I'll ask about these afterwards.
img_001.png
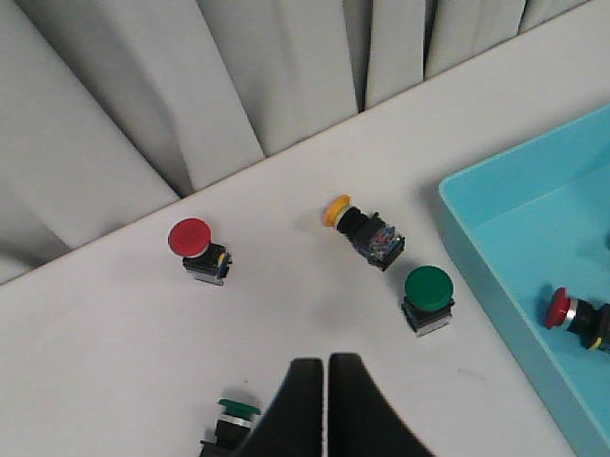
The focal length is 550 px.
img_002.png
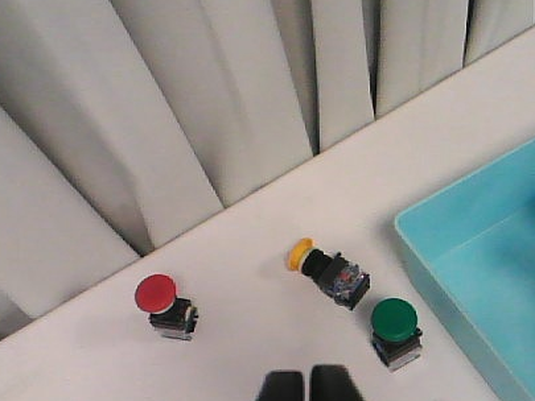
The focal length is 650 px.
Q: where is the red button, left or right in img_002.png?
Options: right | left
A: left
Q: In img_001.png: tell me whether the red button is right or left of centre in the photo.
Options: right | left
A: left
